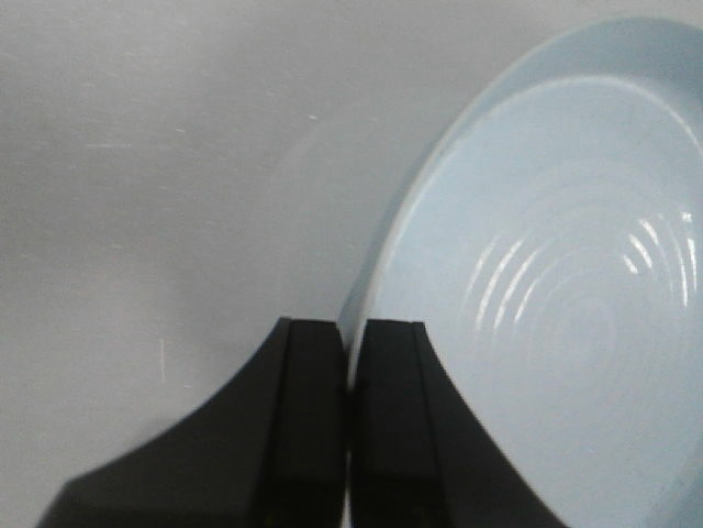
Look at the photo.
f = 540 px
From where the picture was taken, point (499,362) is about 15 cm away.
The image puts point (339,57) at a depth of 18 cm.
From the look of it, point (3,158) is 15 cm from the camera.
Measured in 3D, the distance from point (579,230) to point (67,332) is 15 cm.
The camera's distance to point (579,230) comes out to 15 cm.
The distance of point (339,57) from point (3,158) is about 10 cm.
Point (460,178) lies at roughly 14 cm from the camera.
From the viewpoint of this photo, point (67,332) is 16 cm away.
